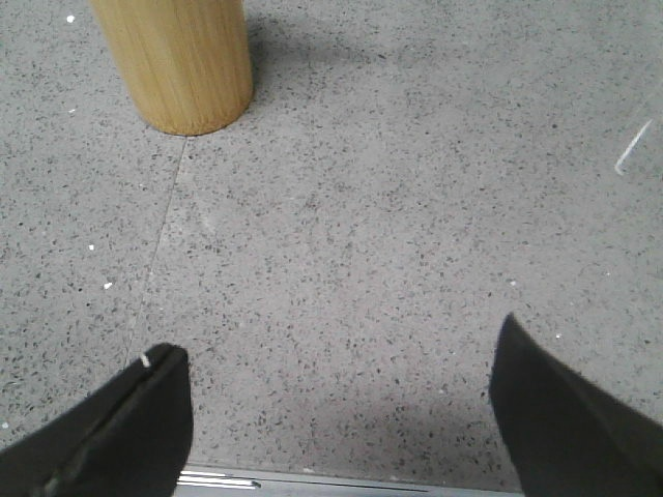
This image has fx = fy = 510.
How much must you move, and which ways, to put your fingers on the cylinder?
Left: 8 cm / up: 7 cm / forward: 19 cm
